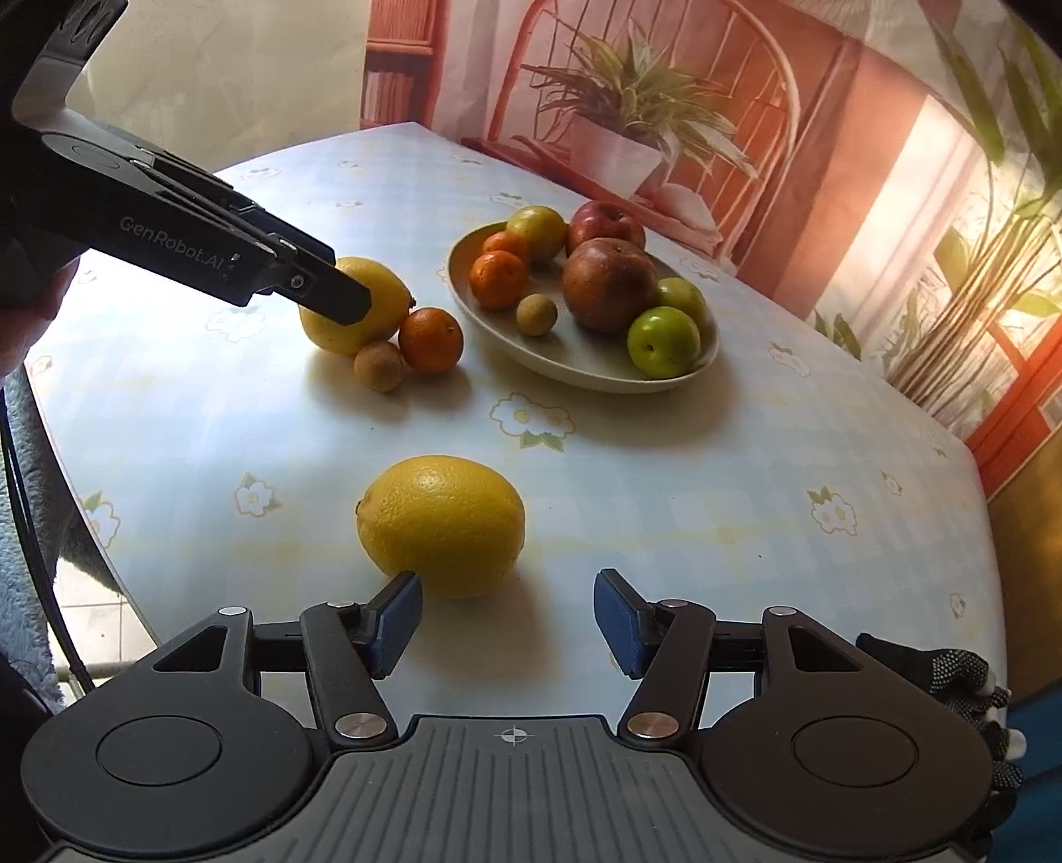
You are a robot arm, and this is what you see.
Prompt: I need the image direction: is the small brown kiwi-like fruit at (536, 313) up or down from the yellow lemon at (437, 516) in this shot?
Response: up

Prompt: Check this for me: is the small brown kiwi-like fruit at (536, 313) wider than 0.5 inches?
Response: Yes

Prompt: Given the shallow beige plate at (595, 352), is the yellow lemon down or up from it in the picture?
Response: down

Prompt: How does the yellow lemon compare with the shallow beige plate at (595, 352) in distance from the camera? Answer closer or farther.
Response: closer

Prompt: compared to the small brown kiwi-like fruit at (536, 313), is the yellow lemon farther from or closer to the camera?
Response: closer

